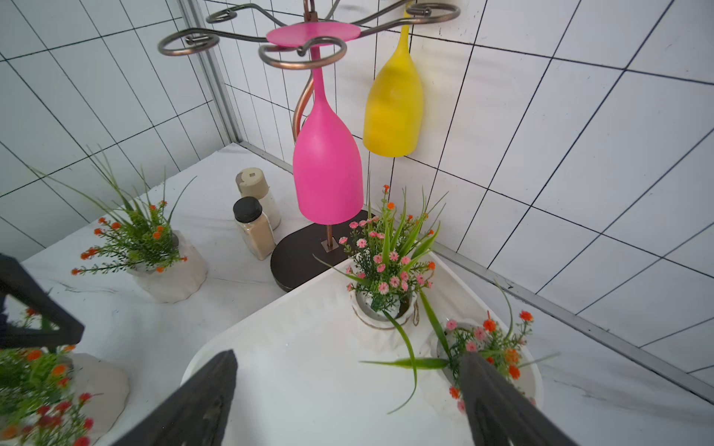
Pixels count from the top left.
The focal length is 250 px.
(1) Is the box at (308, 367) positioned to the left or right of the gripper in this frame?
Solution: left
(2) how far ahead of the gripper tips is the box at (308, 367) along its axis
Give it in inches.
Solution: 6.4 in
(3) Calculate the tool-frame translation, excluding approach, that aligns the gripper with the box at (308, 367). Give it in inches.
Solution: 2.2 in to the left, then 9.1 in down
